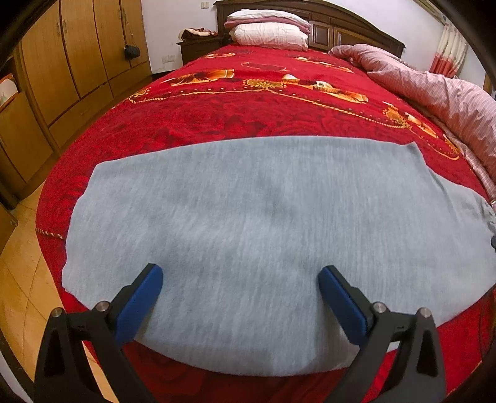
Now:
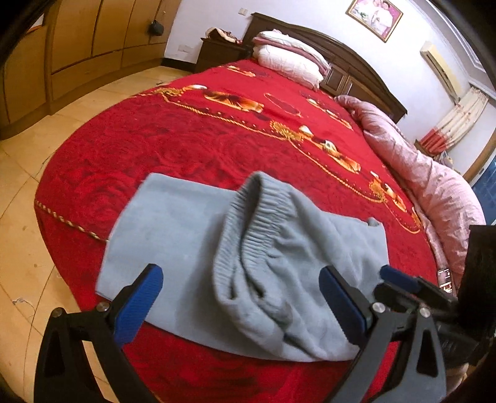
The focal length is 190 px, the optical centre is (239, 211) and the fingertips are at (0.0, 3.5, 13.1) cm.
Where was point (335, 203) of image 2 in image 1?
[334, 129]
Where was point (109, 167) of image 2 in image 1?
[73, 176]
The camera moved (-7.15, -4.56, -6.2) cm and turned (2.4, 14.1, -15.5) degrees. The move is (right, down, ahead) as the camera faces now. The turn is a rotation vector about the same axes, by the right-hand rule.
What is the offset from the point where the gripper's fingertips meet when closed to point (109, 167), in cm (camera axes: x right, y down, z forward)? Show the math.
In image 1: (73, 176)
Lens distortion: too large to triangulate
Estimated depth ≈ 17.6 cm
Right of the camera ≈ -14.9 cm
Down from the camera ≈ -5.1 cm
From the fingertips = (right, down, depth) − fingertips = (-14.9, -5.1, 17.6) − (0.0, 3.5, 13.1) = (-14.9, -8.6, 4.5) cm
Would closing now pinch that exact spot? no
